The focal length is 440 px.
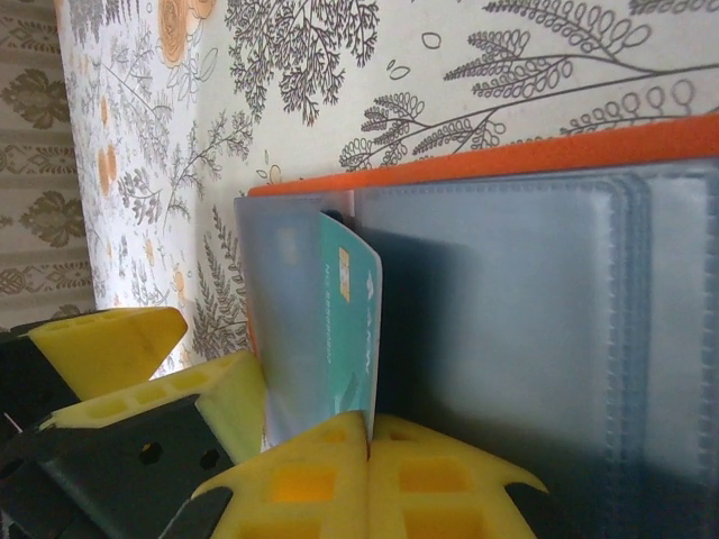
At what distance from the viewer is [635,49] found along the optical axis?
6.2 cm

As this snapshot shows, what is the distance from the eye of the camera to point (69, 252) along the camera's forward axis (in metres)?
0.543

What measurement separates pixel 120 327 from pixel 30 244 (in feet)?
1.398

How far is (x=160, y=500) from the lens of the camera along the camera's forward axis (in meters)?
0.116

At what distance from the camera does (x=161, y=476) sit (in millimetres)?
116

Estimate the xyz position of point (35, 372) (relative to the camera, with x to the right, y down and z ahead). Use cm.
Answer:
(-14.1, 4.4, 18.6)

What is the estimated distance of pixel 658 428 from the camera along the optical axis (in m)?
0.057

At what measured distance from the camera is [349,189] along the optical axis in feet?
0.350

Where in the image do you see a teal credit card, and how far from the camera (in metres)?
[351,320], 0.103 metres

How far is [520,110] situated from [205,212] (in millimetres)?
157

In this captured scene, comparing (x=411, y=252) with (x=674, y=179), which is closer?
(x=674, y=179)

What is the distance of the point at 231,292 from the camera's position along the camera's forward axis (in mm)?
185

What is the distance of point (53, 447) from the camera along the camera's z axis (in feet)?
0.346

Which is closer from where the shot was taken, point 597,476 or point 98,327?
point 597,476

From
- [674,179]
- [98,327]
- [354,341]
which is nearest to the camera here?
[674,179]

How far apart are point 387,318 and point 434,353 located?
15mm

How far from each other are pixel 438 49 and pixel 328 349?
0.078 meters

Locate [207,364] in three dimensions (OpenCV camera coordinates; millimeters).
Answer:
(-52, 32, 146)
